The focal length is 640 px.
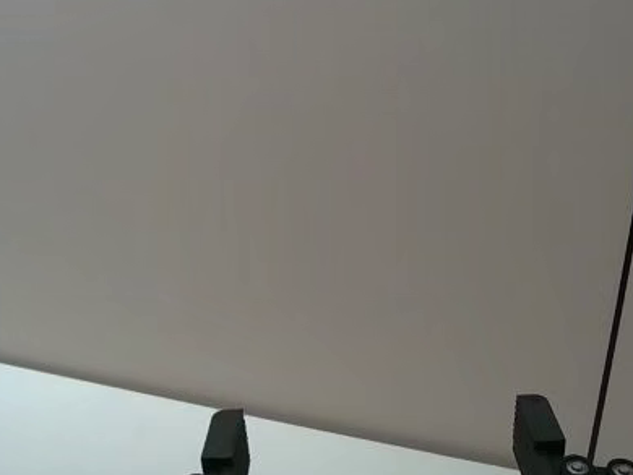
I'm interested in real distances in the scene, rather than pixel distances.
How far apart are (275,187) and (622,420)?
279 mm

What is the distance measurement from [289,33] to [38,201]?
250mm

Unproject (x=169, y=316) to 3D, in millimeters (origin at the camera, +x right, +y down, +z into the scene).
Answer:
(-114, 62, 506)

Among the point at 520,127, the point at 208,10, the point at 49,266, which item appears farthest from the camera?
the point at 49,266

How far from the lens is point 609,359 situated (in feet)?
1.30

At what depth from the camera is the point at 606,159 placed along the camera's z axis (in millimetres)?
354

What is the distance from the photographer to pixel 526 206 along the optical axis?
37.9 centimetres

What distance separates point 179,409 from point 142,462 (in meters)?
0.06

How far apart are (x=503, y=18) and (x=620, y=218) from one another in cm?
13.3

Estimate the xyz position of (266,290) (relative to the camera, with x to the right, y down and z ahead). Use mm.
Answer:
(-35, 39, 466)

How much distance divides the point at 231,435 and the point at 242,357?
0.35 m

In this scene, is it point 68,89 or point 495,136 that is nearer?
point 495,136

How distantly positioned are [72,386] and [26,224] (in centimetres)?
13.5

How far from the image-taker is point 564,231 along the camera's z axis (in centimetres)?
37.7

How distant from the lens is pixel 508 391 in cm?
42.7

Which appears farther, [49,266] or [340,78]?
[49,266]

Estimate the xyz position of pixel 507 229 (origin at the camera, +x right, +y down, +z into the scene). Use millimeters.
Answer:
(118, -5, 389)

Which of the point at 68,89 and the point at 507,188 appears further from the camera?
the point at 68,89

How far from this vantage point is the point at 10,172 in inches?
20.02

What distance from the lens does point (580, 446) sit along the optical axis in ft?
1.39

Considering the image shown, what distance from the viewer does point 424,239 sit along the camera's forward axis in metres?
0.41

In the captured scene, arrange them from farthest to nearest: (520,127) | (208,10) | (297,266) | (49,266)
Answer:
(49,266) → (297,266) → (208,10) → (520,127)

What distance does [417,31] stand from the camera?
366 millimetres
